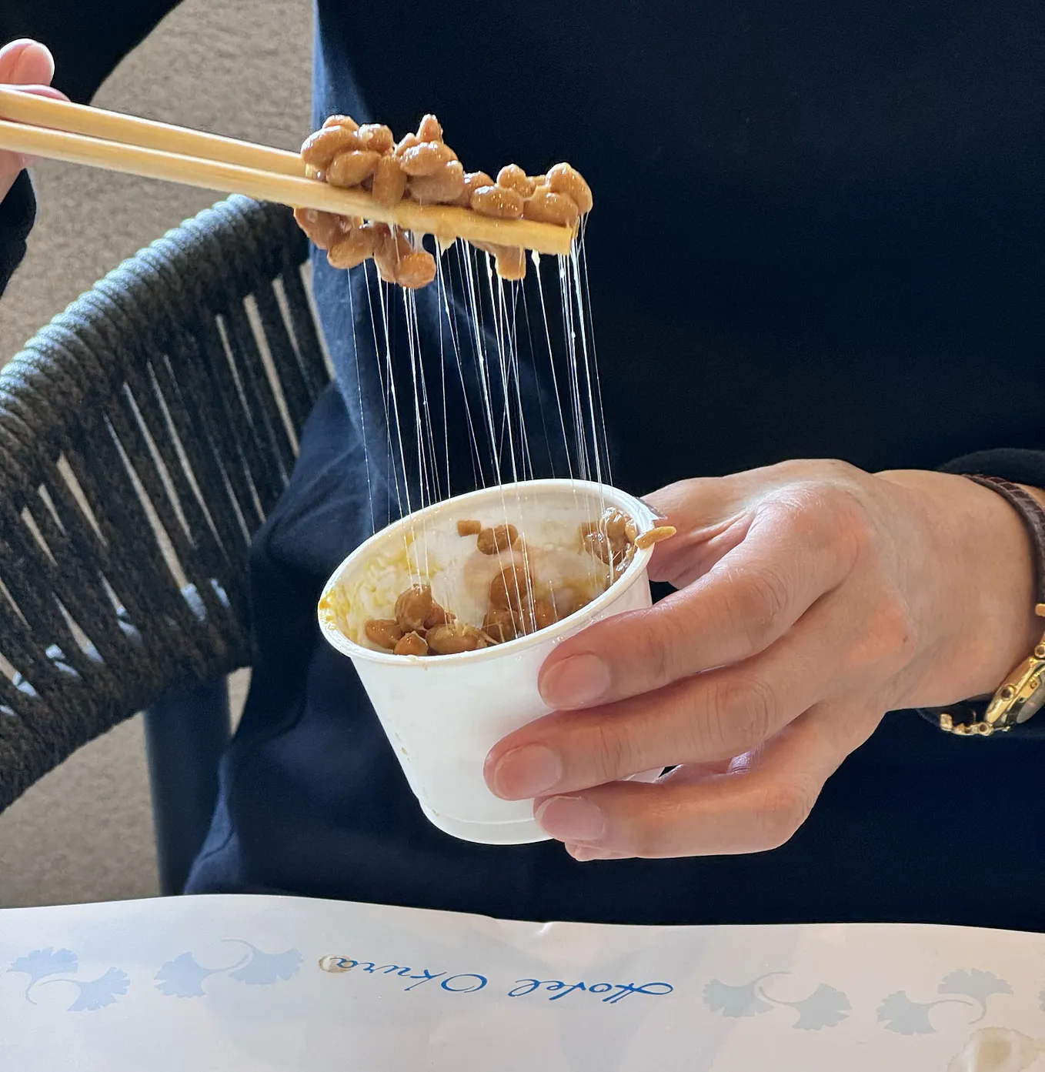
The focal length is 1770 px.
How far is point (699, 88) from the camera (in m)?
0.463
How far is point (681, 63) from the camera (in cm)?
46.1
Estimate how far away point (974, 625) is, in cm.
43.4
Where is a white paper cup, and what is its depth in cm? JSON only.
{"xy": [482, 679], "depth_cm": 35.0}
